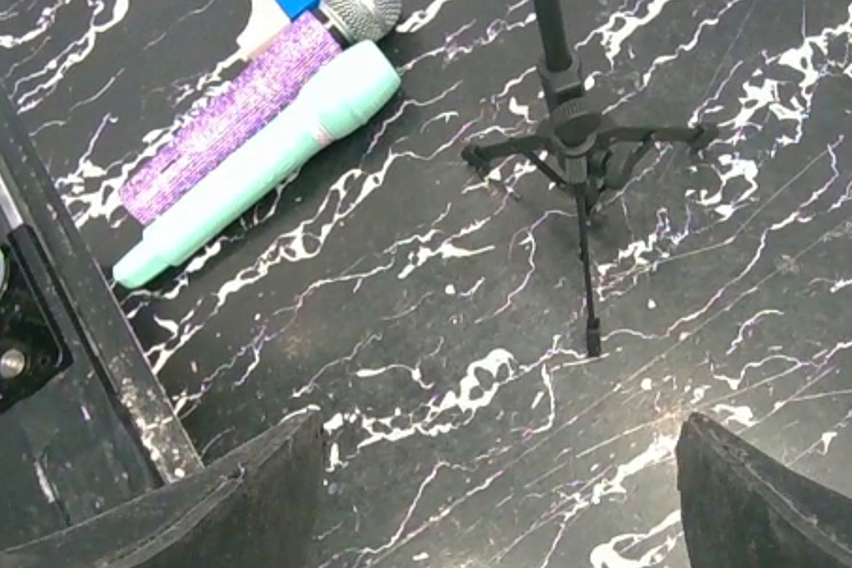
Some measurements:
- Would the tripod stand seen at (x=576, y=138) be left of centre in a horizontally flipped copy of this image?
= yes
- With col = 1 - int(2 * x / width), which index would the tripod stand seen at (x=576, y=138) get, column 0 or column 1?
= column 0
